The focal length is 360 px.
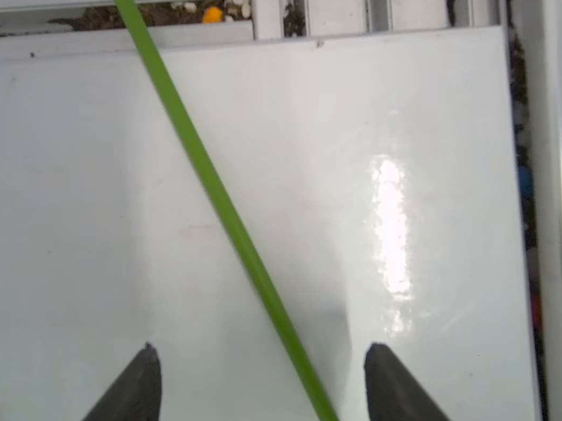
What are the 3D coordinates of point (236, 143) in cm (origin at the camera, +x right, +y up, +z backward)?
(-1.4, 1.9, -10.7)

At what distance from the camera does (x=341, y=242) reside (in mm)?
113

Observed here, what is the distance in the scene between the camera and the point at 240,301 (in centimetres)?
11.2

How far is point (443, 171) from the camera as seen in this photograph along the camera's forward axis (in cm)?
11.4

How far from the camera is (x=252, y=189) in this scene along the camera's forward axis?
0.109 metres

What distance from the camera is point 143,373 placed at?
0.087 m

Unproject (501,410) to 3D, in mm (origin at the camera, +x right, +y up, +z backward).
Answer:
(68, -57, -125)

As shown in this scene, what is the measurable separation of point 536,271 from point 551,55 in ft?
0.213

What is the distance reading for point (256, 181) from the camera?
10.9cm

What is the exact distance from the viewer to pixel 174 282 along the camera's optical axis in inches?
4.34

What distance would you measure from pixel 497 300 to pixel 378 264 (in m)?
0.039

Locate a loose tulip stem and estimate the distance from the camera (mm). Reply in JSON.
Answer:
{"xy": [199, 159], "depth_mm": 104}

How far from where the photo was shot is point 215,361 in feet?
0.374

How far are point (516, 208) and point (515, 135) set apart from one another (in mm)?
22
